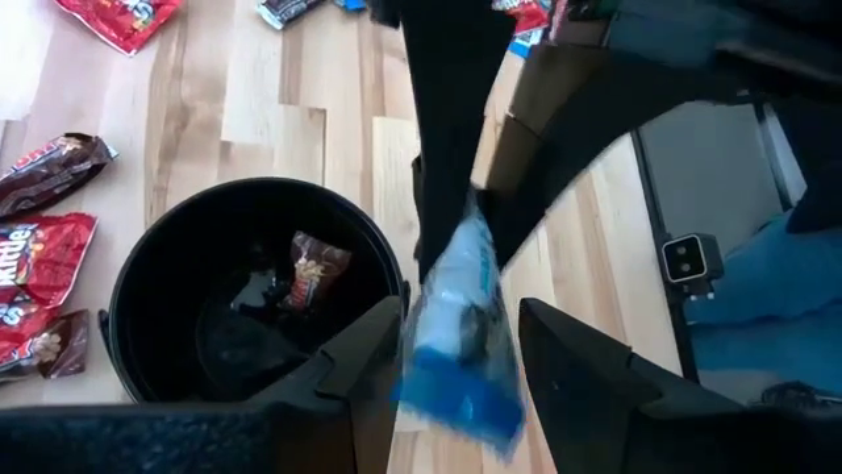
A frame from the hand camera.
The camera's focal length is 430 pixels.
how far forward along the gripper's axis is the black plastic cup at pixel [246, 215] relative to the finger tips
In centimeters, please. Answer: Something like 16.0 cm.
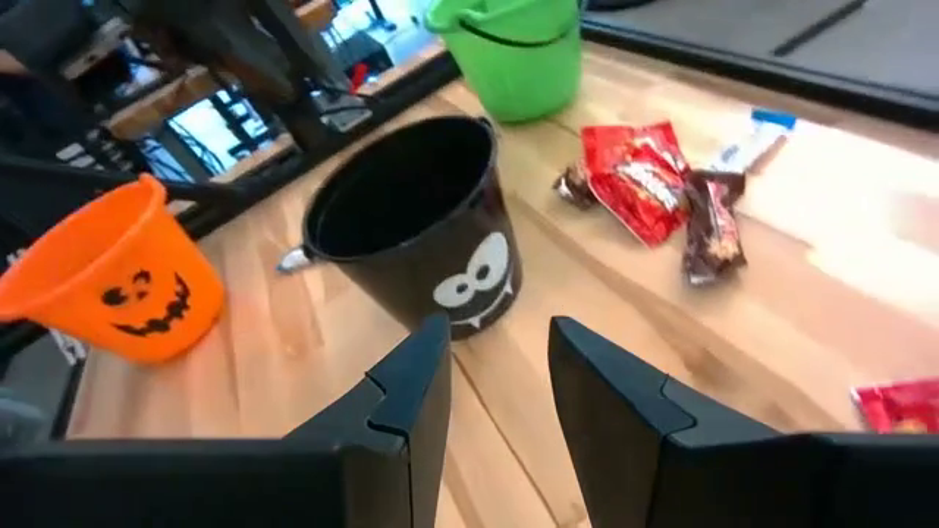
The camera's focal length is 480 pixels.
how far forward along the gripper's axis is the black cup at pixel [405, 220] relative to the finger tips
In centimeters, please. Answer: Something like 30.4 cm.
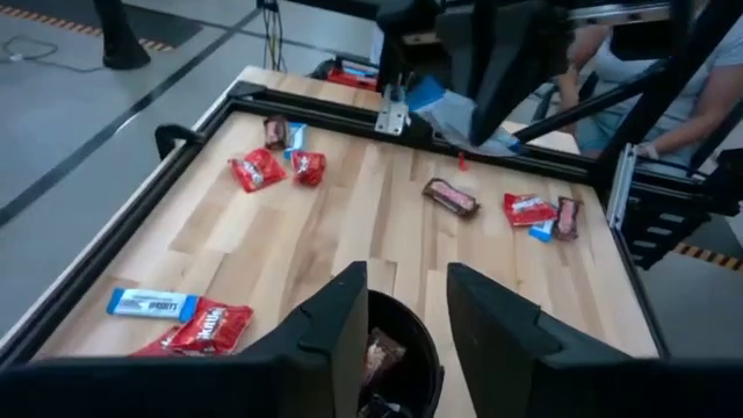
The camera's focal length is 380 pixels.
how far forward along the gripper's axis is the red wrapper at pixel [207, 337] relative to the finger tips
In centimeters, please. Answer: Something like 23.3 cm.
